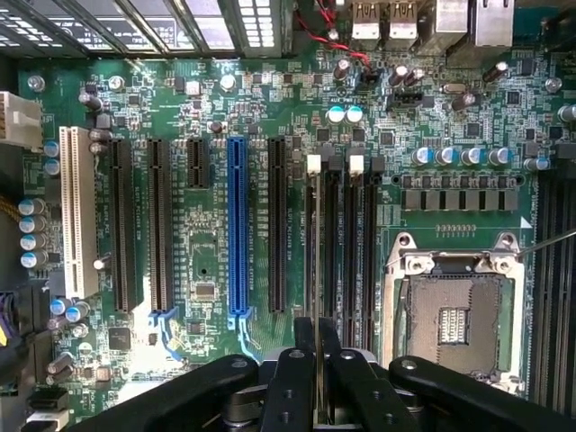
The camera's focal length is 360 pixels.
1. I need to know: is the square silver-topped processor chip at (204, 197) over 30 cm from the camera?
can't see any square silver-topped processor chip
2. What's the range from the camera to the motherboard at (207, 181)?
18.3 cm
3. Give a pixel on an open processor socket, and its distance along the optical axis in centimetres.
(455, 314), 19.1 cm
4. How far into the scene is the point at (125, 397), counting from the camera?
19.2 cm
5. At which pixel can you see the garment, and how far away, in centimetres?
not in the image
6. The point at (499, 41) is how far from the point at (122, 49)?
17.7 cm
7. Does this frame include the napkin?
no
